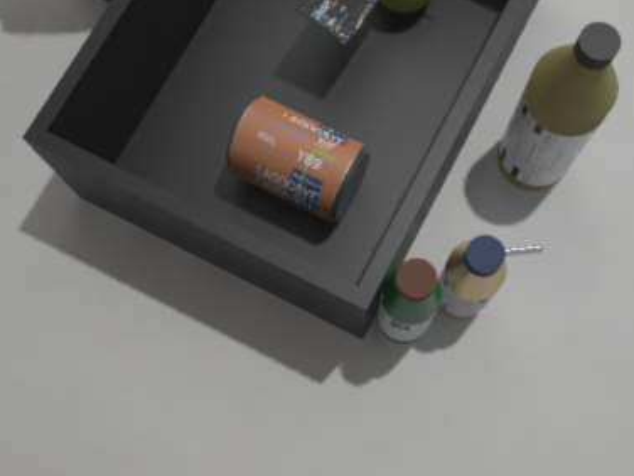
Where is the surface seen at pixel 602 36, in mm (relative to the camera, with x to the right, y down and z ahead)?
(203, -140, 511)

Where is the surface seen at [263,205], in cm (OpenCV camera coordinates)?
(-4.9, -2.9, 67.9)

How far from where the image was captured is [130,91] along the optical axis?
67.3cm

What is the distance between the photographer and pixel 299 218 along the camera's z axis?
673 millimetres

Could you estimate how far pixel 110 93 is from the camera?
64.3cm

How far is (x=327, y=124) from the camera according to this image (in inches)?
27.70

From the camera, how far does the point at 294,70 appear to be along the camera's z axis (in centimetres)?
72.4

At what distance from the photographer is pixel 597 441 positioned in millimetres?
595

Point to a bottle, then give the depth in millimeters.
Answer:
(472, 277), 542 millimeters

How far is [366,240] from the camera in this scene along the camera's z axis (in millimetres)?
663

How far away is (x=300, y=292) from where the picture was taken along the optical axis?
1.911ft

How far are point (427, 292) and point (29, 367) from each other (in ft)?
1.222

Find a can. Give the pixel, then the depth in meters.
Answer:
(297, 159), 0.614 meters
